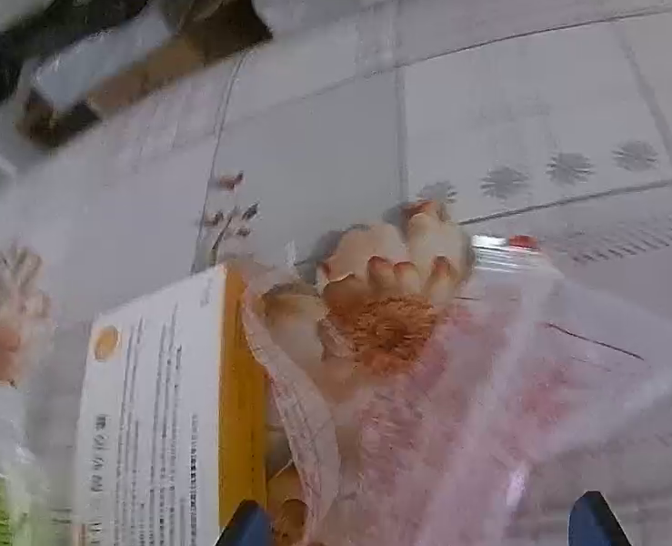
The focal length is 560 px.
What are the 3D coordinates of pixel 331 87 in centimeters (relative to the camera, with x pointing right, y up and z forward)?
(-0.4, 9.1, 26.5)

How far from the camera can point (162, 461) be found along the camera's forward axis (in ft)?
0.520

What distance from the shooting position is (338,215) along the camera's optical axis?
0.718 ft

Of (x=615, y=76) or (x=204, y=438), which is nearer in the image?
(x=204, y=438)

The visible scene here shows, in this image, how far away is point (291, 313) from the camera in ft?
0.672

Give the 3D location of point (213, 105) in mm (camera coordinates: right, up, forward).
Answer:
(-72, 98, 310)

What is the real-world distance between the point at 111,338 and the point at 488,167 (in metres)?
0.152

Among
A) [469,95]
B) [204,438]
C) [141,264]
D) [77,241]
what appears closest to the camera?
[204,438]

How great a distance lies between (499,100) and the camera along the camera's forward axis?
0.696 ft

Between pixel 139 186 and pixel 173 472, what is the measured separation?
0.196 metres

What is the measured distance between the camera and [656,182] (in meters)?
0.163

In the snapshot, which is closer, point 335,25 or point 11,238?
point 335,25

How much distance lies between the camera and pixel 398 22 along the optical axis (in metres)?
0.272

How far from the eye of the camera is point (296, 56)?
29.6 centimetres

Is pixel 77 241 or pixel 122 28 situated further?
pixel 122 28

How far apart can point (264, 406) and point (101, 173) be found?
0.234 metres

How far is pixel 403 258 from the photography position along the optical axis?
194mm

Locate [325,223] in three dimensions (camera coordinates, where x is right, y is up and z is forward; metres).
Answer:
(-0.004, 0.019, 0.219)

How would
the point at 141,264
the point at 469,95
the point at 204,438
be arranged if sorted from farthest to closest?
1. the point at 141,264
2. the point at 469,95
3. the point at 204,438

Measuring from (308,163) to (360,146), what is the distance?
2.5 centimetres

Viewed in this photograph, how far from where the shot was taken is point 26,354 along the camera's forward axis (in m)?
0.287

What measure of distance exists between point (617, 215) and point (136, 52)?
0.871 meters

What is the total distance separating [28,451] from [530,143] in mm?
267
